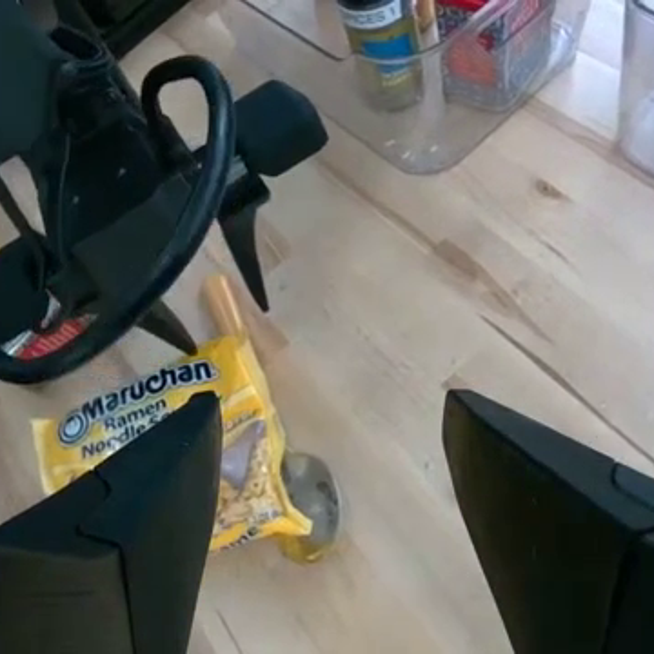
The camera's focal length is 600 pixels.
Q: How far laterally do the gripper fingers have to travel to be aligned with the packet at (240, 418)?
A: 3.7 centimeters left.
Q: what's the forward distance to the packet at (240, 418) from the fingertips along the gripper's pointing direction
A: 18.1 centimeters.
